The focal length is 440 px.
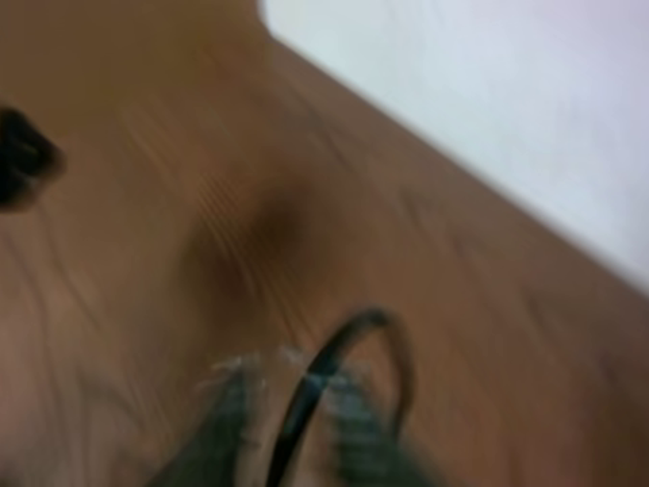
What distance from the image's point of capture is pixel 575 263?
21.08 inches

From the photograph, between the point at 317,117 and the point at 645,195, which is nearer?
the point at 645,195

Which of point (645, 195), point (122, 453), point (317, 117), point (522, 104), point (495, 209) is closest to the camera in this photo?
point (122, 453)

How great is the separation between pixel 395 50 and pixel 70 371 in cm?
59.3

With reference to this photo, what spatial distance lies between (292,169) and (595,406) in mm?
449

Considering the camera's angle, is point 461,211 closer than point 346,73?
Yes

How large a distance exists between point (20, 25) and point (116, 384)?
1.917 ft

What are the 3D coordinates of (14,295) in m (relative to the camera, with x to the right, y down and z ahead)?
(-0.415, 0.070, 0.545)

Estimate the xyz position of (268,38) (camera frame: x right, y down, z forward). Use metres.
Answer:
(-0.110, -0.397, 0.839)

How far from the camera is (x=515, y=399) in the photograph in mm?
453

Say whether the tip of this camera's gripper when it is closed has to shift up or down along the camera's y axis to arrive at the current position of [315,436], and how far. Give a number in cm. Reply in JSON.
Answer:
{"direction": "down", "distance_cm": 15.8}

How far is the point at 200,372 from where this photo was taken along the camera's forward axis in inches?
18.86

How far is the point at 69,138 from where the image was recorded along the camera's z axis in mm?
713

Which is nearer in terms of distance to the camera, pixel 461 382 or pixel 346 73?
pixel 461 382

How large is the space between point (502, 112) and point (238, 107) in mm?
409

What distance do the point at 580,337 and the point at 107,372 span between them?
0.52m

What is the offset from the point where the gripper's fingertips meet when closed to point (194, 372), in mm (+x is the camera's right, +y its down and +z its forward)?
(-136, 110, 385)

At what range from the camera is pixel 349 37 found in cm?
68.7

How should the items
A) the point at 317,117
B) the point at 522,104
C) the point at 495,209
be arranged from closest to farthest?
1. the point at 522,104
2. the point at 495,209
3. the point at 317,117

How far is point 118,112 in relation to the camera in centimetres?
74.5

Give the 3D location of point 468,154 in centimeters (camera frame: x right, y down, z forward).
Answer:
(19.7, -12.2, 62.7)

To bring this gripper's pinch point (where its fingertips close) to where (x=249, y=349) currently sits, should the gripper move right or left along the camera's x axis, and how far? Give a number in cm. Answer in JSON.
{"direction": "left", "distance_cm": 7.6}

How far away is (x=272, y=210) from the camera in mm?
601

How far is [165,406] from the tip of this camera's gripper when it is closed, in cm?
42.4

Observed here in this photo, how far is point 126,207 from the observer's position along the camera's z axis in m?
0.62

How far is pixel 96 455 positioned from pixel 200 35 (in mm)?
736

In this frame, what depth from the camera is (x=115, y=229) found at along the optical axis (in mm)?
597
